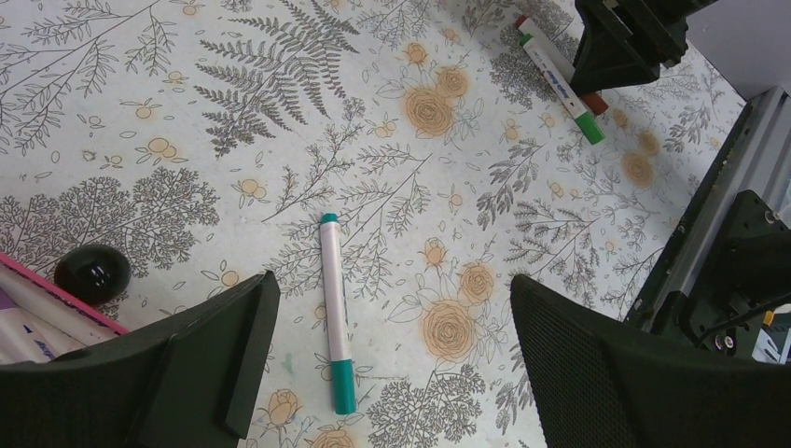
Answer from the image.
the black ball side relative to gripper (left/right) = Left.
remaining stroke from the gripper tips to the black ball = 2.5 cm.
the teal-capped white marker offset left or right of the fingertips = Left 3.8 cm.
